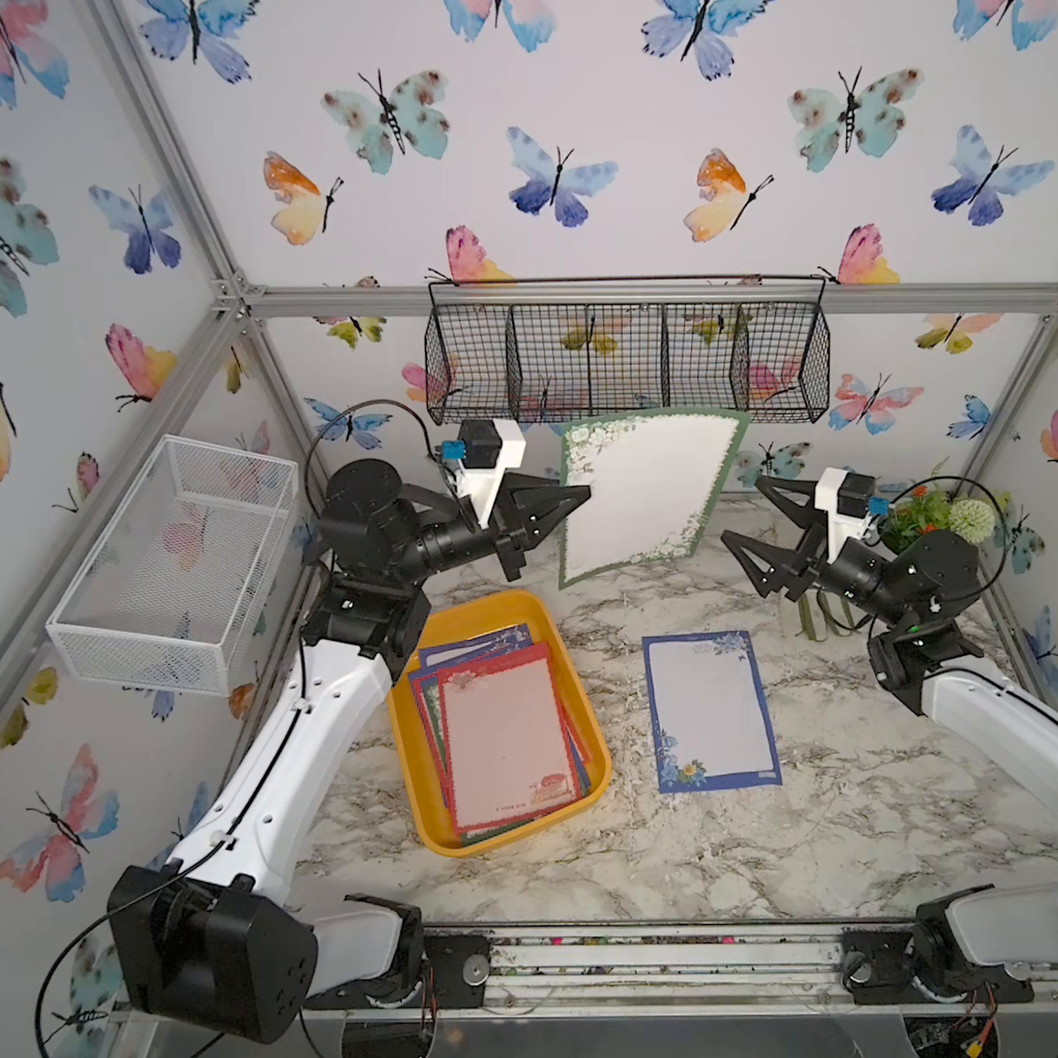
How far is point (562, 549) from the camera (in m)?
0.69
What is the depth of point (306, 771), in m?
0.45
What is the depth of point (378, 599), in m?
0.55
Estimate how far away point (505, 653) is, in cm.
101.0
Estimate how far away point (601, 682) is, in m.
0.99
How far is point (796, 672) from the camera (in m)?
1.00
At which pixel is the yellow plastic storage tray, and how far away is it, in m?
(507, 611), 0.999 m
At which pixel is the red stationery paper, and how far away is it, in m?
(498, 711), 1.301 m
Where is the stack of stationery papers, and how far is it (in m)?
(494, 713), 1.295 m
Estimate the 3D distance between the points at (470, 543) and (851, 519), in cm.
34.4
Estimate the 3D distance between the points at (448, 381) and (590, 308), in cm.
25.3
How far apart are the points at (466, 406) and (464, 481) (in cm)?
48.7
